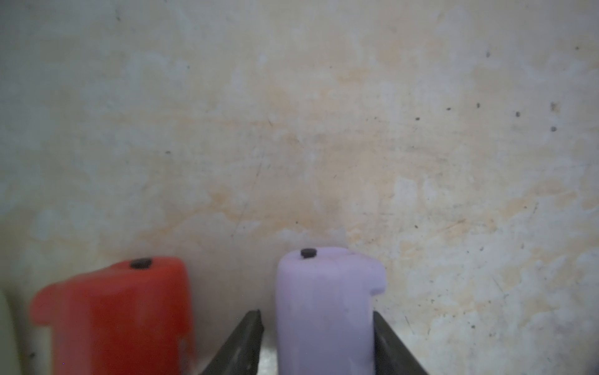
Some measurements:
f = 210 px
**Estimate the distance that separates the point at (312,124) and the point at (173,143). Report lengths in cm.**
Just about 5.9 cm.

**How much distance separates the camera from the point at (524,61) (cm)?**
Estimated at 10.5 cm.

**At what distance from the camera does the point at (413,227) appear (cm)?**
That's 10.1 cm.

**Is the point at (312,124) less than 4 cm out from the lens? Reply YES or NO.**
NO.

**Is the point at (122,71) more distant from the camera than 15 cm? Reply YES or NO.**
NO.

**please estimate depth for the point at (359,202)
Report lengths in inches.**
Maybe 3.8 in.

